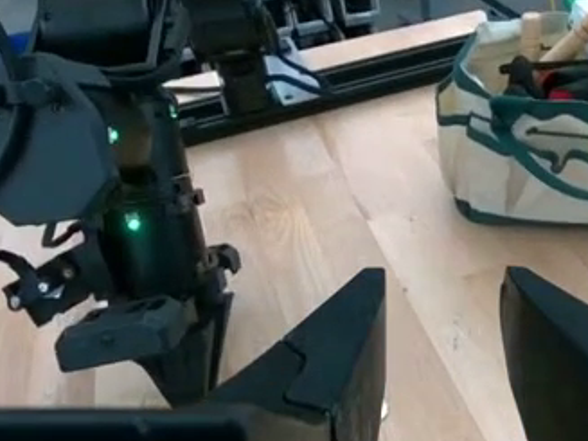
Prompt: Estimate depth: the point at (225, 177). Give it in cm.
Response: 62.1 cm

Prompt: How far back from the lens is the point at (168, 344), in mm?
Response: 310 mm

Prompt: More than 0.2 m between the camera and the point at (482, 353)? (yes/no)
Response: yes

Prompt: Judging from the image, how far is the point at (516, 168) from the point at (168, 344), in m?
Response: 0.276 m

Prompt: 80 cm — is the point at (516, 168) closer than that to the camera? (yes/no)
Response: yes

